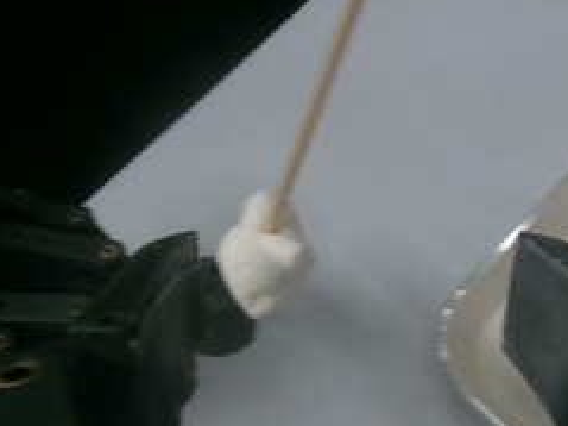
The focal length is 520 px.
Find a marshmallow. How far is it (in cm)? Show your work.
Pixel: (267, 267)
Edges: (229, 286), (296, 219)
Size in the image = √((296 − 229)² + (286 − 219)²) = 95 px
Actual size ≈ 2.6 cm
Depth = focal length × actual size ÷ size in the image = 520 × 2.6 ÷ 95 = 14.2 cm
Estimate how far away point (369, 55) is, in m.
0.360
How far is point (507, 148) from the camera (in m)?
0.246
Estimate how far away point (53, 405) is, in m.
0.061
